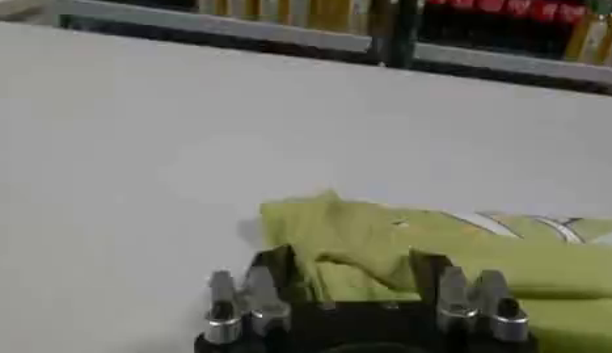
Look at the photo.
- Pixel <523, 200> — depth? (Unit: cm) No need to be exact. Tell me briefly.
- Pixel <523, 200> appears at a camera distance of 33 cm.
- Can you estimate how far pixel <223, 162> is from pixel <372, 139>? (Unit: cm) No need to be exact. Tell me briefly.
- In the real scene, pixel <372, 139> and pixel <223, 162> are separated by 14 cm, point to point.
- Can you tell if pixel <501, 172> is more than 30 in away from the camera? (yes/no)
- No
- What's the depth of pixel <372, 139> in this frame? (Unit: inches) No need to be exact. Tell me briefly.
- Relative to the camera, pixel <372, 139> sits at a depth of 15 in.
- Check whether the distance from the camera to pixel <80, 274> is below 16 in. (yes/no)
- Yes
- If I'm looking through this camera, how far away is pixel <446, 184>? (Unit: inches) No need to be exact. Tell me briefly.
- The range from the camera to pixel <446, 184> is 13 in.
